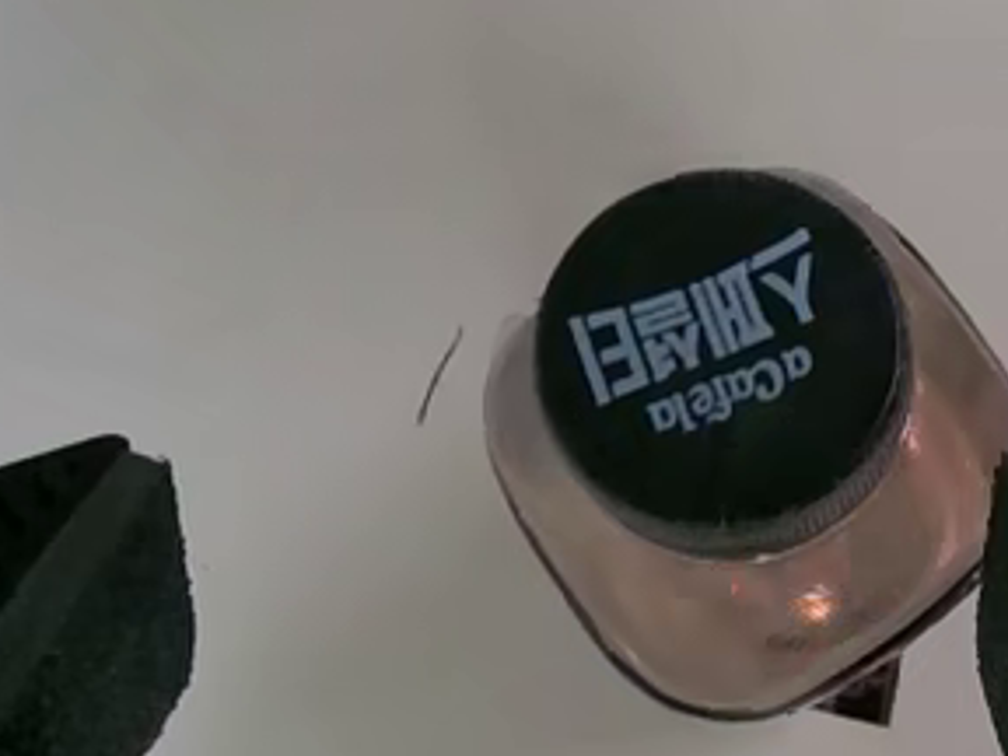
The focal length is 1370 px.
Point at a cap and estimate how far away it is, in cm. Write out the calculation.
Pixel: (719, 323)
Edges: (722, 173), (722, 551)
Size in pixels = 551 - 173 = 378 px
True size ≈ 3.8 cm
Distance = focal length · true size / size in pixels = 1370 · 3.8 / 378 = 13.8 cm
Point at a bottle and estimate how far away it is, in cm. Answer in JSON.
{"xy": [757, 425], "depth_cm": 13.2}
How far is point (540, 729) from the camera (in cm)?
29.6
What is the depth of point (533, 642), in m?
0.301
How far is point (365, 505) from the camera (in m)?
0.312
